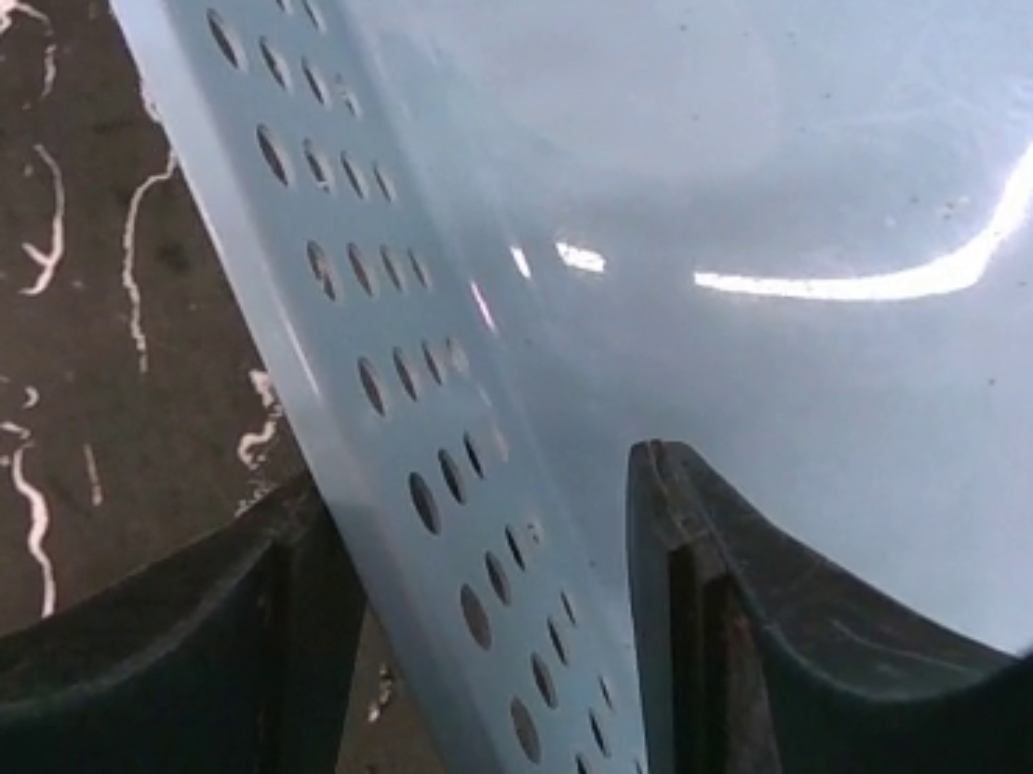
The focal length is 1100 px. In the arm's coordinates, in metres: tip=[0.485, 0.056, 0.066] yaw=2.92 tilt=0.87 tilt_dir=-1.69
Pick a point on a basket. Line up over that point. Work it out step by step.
Basket: at (872, 76)
Spot straight below the gripper: (534, 430)
Offset right in the image ≈ 0.059 m
Offset up in the image ≈ 0.062 m
Image right, in the arm's axes = (cos(yaw), sin(yaw)) = (cos(2.92), sin(2.92)) = (-0.976, 0.220)
Image up, in the arm's axes = (-sin(yaw), cos(yaw)) = (-0.220, -0.976)
Move = offset right · image right + offset up · image up = 0.059 · (-0.976, 0.220) + 0.062 · (-0.220, -0.976) = (-0.071, -0.048) m
New position = tip + move = (0.485, 0.056) + (-0.071, -0.048) = (0.414, 0.008) m
Length of the move = √((-0.071)² + (-0.048)²) = 0.086 m
Lined up before the move (within 0.02 m)? 0.086 ≥ 0.02, so no
